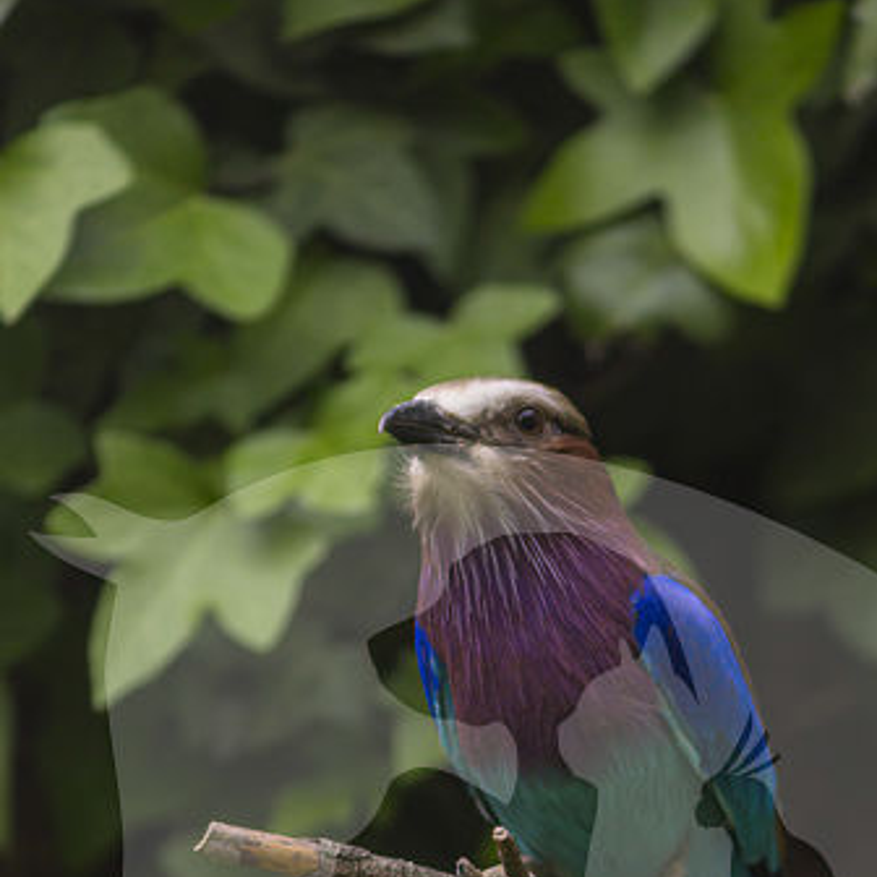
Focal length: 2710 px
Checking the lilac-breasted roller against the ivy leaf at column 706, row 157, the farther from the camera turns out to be the ivy leaf.
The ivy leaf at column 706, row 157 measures 111 mm across.
